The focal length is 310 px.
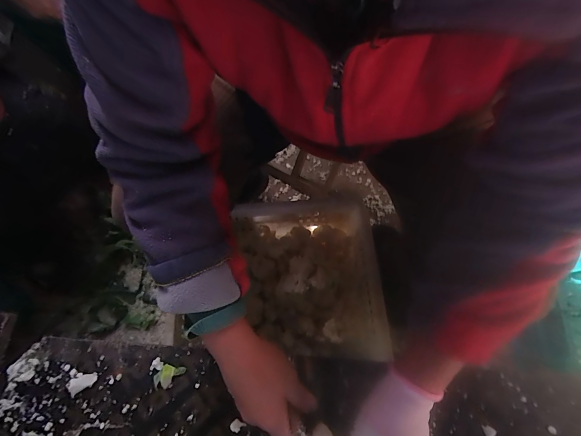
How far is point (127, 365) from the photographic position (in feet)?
1.349

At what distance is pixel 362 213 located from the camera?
0.561 metres

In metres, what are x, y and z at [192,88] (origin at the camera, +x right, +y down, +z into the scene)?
(-0.082, -0.107, 0.253)

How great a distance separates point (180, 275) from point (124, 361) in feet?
0.743

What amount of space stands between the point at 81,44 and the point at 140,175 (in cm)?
10.7

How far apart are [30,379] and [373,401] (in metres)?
0.450

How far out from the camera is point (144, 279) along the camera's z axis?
32.36 inches

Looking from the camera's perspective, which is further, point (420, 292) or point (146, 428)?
point (146, 428)

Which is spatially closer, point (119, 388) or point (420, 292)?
point (420, 292)

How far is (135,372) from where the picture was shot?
40.7 centimetres

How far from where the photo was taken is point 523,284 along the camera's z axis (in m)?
0.264

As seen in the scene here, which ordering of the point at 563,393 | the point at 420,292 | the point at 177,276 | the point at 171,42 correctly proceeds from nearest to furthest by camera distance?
the point at 171,42, the point at 177,276, the point at 420,292, the point at 563,393

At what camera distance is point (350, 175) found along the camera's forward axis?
882 millimetres

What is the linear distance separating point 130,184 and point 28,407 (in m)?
0.358

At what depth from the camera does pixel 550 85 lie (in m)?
0.175

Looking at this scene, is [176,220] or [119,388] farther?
[119,388]

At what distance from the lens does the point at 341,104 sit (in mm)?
224

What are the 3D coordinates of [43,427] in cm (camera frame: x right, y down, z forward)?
(-31.4, 26.6, 38.9)

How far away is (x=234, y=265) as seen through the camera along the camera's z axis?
31.0 cm

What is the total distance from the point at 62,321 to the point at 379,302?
79.0cm

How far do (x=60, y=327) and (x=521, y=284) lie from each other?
3.167 ft

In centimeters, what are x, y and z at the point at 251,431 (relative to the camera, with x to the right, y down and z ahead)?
(-4.8, 26.0, 37.3)

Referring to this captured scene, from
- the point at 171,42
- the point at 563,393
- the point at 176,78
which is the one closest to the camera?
the point at 171,42
